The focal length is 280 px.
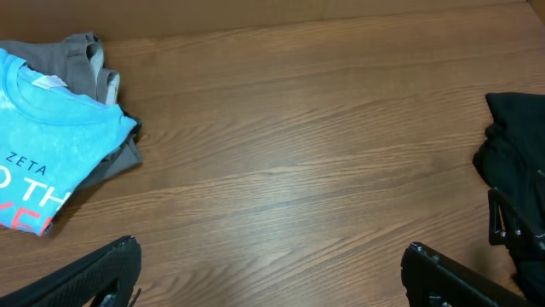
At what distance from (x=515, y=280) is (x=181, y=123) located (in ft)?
2.46

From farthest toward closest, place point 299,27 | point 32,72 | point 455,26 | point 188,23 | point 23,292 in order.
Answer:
point 455,26 > point 299,27 > point 188,23 > point 32,72 > point 23,292

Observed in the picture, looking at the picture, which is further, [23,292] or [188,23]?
[188,23]

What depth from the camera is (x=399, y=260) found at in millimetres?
536

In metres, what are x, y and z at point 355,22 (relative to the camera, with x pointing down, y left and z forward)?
(-0.354, -0.220, 0.740)

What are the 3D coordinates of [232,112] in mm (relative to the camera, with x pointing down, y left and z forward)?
(-90, 90, 607)

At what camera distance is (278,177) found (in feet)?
1.86

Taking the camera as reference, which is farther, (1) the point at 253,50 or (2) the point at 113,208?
(1) the point at 253,50

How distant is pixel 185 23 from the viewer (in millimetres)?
635

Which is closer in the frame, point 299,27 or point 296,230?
point 296,230

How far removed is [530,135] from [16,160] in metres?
1.01

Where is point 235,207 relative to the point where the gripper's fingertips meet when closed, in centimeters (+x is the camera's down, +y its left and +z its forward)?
(7.0, 7.3, 44.1)

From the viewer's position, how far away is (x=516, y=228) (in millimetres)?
369

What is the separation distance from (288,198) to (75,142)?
38.1 centimetres

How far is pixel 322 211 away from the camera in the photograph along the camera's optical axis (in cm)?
55.2

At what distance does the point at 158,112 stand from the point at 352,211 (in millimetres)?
454

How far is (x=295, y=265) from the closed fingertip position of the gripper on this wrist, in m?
0.45

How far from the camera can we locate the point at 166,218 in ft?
1.69

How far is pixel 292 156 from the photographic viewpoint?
23.09 inches

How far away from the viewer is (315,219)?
0.55 metres

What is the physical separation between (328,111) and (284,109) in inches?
3.96

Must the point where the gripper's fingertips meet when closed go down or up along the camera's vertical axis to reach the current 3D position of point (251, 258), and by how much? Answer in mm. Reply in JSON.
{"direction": "down", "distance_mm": 158}

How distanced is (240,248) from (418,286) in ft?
1.51

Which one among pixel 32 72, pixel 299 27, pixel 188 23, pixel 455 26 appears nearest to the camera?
pixel 32 72

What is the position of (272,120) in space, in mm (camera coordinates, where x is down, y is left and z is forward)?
(-74, 4, 611)

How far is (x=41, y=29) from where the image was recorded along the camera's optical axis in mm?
567

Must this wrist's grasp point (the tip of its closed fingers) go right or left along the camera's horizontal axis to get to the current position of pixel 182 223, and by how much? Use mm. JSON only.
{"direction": "left", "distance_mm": 169}
